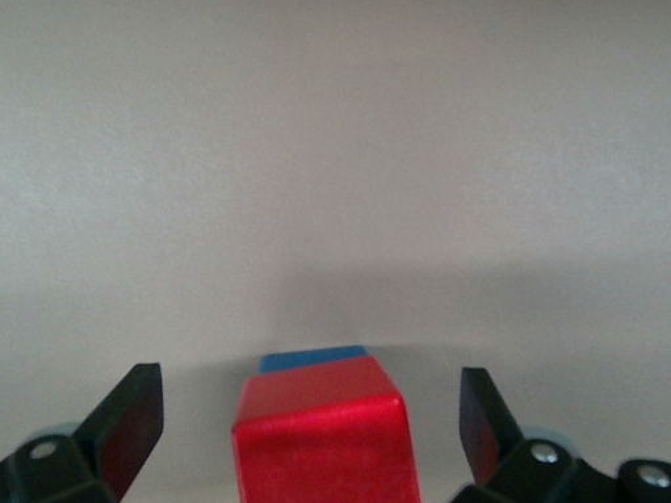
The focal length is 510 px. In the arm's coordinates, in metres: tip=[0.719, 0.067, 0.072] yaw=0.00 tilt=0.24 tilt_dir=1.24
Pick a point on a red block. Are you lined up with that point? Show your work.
Red block: at (324, 444)
Where the gripper would land: (316, 380)
Gap right in the picture ≈ 0.002 m
Gap up in the picture ≈ -0.013 m
Picture right, in the arm's axes = (cos(yaw), sin(yaw)) = (cos(0.00), sin(0.00)) = (1.000, 0.000)
Picture up, in the arm's axes = (-sin(yaw), cos(yaw)) = (0.000, 1.000)
Move = gap right * picture right + gap up * picture up = 0.002 * (1.000, 0.000) + (-0.013) * (0.000, 1.000) = (0.002, -0.013) m
New position = tip + move = (0.719, 0.067) + (0.002, -0.013) = (0.721, 0.054) m
Length of the move = sqrt(0.002^2 + (-0.013)^2) = 0.013 m
Lined up (within 0.02 m)? 0.013 < 0.02, so yes
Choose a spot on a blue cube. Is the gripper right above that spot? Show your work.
Blue cube: at (313, 359)
Where the gripper would land: (316, 380)
Gap right in the picture ≈ 0.000 m
Gap up in the picture ≈ -0.005 m (measured in the arm's xy plane; from this camera angle, the point appears above the landing spot)
Picture right, in the arm's axes = (cos(yaw), sin(yaw)) = (cos(0.00), sin(0.00)) = (1.000, 0.000)
Picture up, in the arm's axes = (-sin(yaw), cos(yaw)) = (0.000, 1.000)
Move = gap right * picture right + gap up * picture up = 0.000 * (1.000, 0.000) + (-0.005) * (0.000, 1.000) = (0.000, -0.005) m
New position = tip + move = (0.719, 0.067) + (0.000, -0.005) = (0.719, 0.062) m
Length of the move = sqrt(0.000^2 + (-0.005)^2) = 0.005 m
Lined up (within 0.02 m)? 0.005 < 0.02, so yes
